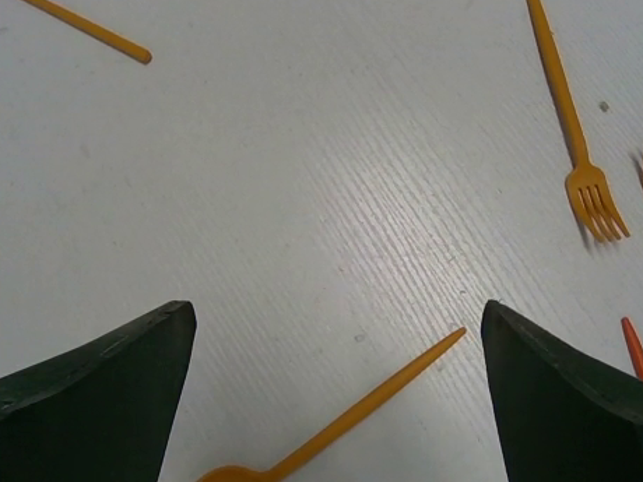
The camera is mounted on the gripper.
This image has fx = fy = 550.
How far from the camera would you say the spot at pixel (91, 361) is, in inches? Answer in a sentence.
The camera is separated from the spot at pixel (91, 361) by 4.0in.

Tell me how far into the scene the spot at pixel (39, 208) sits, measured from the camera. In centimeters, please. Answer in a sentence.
The distance from the camera to the spot at pixel (39, 208) is 33.6cm.

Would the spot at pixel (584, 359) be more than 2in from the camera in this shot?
yes

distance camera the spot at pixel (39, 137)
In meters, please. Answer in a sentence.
Along the camera's viewing axis, the spot at pixel (39, 137) is 0.345m out.

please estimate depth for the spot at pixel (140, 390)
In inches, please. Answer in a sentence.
The camera sees the spot at pixel (140, 390) at a depth of 4.6in.

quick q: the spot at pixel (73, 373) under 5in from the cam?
yes

